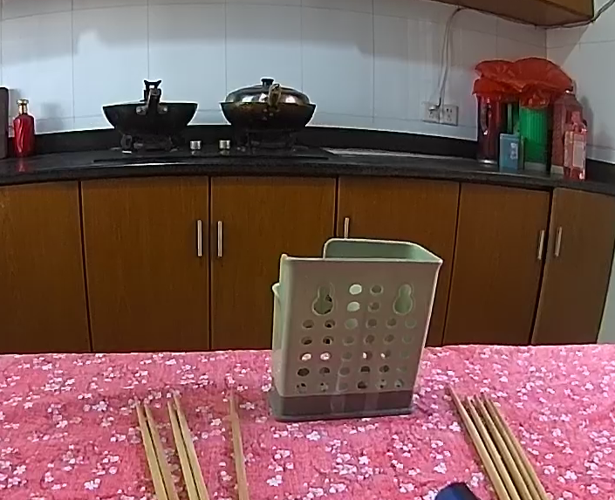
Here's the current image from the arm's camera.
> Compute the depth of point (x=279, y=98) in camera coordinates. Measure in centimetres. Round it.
175 cm.
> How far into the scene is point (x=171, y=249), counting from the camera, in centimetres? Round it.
158 cm.
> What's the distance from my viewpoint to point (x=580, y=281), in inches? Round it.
76 in.
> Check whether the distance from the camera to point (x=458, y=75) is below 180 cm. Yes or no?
No.
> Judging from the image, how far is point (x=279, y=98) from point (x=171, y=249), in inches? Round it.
25 in.
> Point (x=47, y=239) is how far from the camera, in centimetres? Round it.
149 cm.
